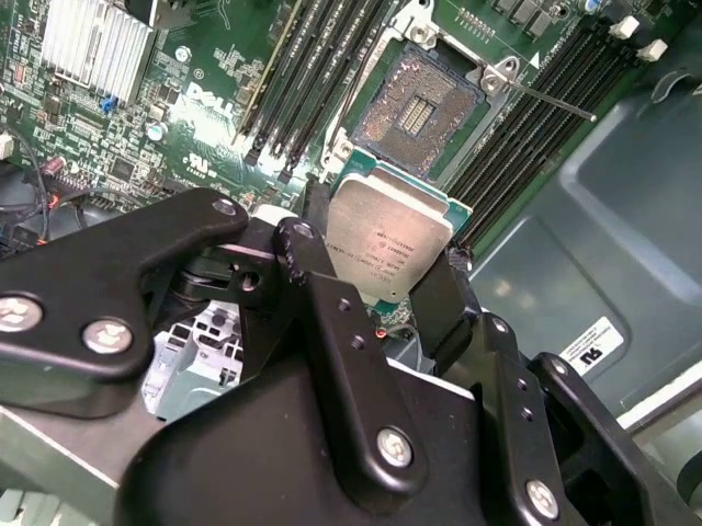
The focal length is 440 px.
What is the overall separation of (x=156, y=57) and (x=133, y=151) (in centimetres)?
5.6

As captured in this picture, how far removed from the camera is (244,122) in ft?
0.787

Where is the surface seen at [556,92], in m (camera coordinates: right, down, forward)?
(0.111, -0.090, 0.230)

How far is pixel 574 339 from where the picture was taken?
196mm

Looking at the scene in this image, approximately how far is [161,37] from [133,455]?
0.222 metres

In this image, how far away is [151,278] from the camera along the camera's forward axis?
0.081 metres

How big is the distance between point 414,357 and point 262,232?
0.225 metres

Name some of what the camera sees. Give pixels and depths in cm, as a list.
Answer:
- green circuit board (192, 132): 24.4 cm

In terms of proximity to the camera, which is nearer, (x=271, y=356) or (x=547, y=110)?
(x=271, y=356)

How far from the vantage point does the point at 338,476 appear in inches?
2.43

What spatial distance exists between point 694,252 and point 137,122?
0.273 meters

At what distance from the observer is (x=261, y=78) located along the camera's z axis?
0.747 feet

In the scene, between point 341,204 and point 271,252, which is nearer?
point 271,252

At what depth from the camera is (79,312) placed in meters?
0.061

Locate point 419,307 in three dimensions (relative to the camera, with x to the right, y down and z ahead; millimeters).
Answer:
(24, 16, 151)

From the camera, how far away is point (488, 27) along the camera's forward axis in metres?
0.216

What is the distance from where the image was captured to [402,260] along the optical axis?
15.1 cm

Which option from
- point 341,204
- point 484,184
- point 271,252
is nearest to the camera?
point 271,252
